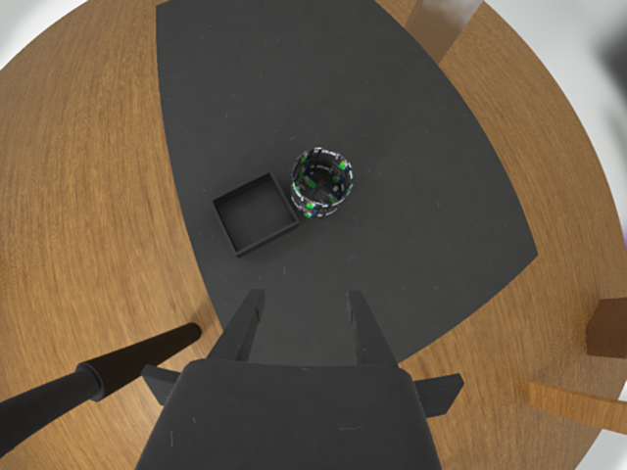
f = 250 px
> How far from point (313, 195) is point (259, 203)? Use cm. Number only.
9.7
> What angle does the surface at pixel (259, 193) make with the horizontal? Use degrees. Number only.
1
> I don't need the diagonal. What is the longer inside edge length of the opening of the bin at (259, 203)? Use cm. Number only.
10.8
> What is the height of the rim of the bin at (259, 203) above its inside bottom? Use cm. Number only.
3.5
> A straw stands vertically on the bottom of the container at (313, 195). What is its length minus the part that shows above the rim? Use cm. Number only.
8.6
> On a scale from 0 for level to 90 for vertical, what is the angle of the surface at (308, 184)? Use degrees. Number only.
0
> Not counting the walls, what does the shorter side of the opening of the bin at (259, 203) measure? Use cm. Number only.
9.7
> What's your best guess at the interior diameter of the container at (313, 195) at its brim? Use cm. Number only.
9.1
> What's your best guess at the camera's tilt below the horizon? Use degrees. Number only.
77
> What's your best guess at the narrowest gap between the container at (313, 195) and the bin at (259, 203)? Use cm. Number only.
0.9
